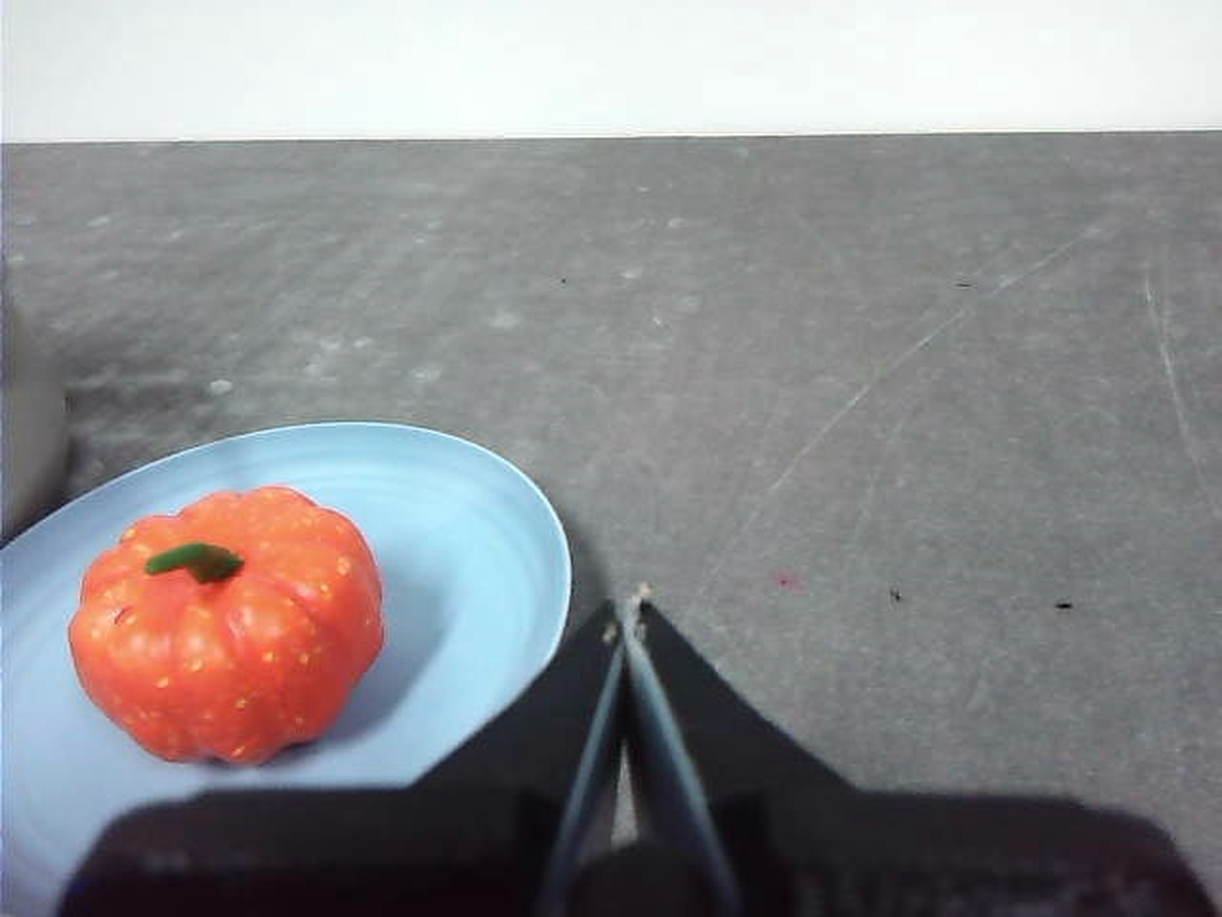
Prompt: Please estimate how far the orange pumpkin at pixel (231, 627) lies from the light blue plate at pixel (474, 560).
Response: About 9.8cm.

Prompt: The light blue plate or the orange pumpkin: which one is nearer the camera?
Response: The orange pumpkin.

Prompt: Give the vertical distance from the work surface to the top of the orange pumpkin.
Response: About 7.1cm.

